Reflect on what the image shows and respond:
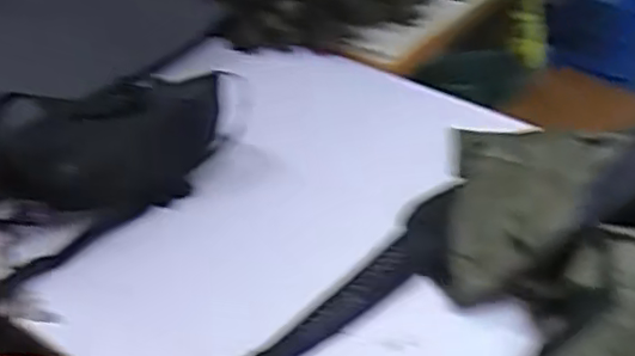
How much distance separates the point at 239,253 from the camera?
2.582 ft

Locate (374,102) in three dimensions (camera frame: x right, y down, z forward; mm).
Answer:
(71, -94, 928)

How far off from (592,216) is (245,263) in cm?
34.4

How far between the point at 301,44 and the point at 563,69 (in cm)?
89.2

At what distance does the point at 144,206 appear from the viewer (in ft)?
2.523

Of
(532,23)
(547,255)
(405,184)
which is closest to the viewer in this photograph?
(547,255)

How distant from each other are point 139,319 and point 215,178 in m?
0.165

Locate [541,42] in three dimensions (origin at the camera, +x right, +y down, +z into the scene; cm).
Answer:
(48.4, -29.4, 162.8)

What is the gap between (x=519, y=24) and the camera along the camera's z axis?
1.604 m

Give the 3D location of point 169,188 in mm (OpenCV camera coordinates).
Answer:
(-157, 11, 789)

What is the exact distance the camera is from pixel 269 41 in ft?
3.481

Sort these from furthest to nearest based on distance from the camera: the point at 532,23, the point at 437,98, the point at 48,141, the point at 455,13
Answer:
the point at 532,23, the point at 455,13, the point at 437,98, the point at 48,141

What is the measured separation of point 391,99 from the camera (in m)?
0.945

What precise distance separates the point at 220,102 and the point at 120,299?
0.250 meters

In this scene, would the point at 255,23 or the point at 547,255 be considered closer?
the point at 547,255

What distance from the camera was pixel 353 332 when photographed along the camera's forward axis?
66.0 centimetres

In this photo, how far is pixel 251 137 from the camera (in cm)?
85.7

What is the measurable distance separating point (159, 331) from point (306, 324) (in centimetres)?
16.5

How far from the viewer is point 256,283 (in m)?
0.783

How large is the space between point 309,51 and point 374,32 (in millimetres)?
100

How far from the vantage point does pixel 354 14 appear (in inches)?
41.29

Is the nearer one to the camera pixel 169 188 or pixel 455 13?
pixel 169 188

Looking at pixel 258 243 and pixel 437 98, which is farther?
pixel 437 98
